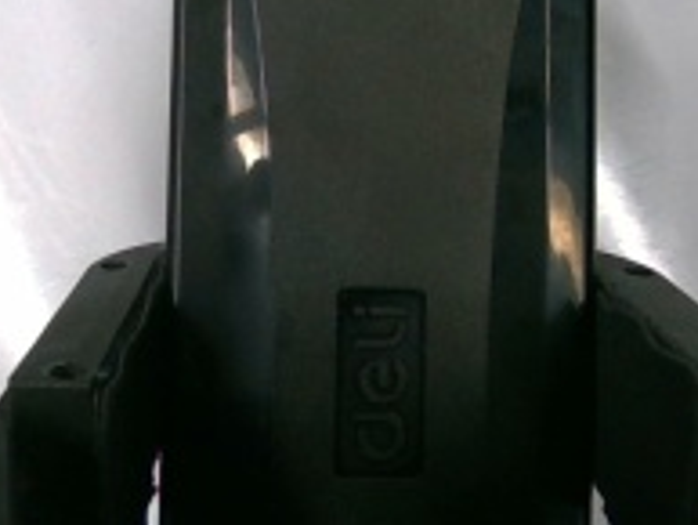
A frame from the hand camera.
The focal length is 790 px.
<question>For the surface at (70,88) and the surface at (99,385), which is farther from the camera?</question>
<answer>the surface at (70,88)</answer>
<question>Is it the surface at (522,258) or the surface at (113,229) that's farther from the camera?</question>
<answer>It would be the surface at (113,229).</answer>
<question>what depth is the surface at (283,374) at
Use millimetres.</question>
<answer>Looks like 77 millimetres.</answer>
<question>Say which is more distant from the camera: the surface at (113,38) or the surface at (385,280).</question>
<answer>The more distant is the surface at (113,38).</answer>
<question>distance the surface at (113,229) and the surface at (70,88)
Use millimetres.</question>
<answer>Estimated: 25 millimetres.</answer>
